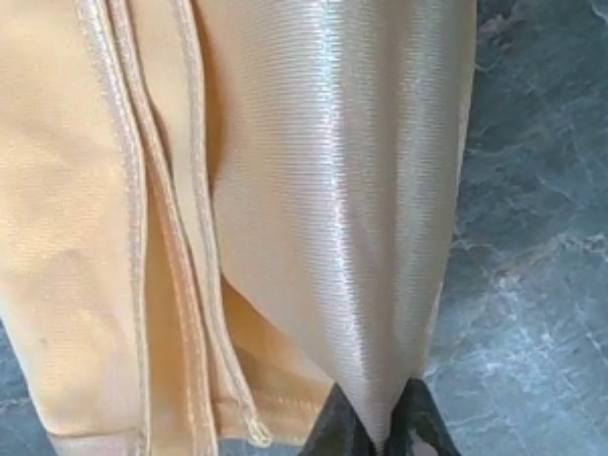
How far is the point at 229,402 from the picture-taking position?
220 mm

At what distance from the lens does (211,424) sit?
22.2cm

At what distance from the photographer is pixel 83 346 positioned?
22.1 centimetres

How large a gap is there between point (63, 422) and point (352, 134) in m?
0.131

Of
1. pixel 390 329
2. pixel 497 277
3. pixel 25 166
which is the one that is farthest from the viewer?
pixel 25 166

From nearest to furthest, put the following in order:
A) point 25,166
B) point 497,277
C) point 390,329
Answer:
point 390,329
point 497,277
point 25,166

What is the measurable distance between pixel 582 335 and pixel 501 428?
0.107ft

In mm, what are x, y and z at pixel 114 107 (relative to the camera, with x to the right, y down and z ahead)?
(-42, -27, 204)

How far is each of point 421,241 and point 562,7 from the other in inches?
2.47

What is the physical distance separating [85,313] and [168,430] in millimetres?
35

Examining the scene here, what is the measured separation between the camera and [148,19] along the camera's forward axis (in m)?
0.195

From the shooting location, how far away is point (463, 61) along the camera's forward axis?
149 mm

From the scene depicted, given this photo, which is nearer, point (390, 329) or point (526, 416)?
point (390, 329)

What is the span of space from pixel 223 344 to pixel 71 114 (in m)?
0.064

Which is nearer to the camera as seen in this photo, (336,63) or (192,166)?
(336,63)

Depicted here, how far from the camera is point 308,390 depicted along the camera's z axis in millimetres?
216

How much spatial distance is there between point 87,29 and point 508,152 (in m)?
0.095

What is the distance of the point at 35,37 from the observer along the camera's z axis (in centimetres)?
20.3

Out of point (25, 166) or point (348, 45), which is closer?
point (348, 45)

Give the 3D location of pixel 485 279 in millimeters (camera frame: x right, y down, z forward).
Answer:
(41, 12, 193)

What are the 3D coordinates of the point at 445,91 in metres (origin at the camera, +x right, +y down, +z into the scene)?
(0.023, -0.022, 0.142)

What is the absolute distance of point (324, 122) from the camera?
0.444 feet

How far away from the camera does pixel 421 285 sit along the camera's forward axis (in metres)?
0.137
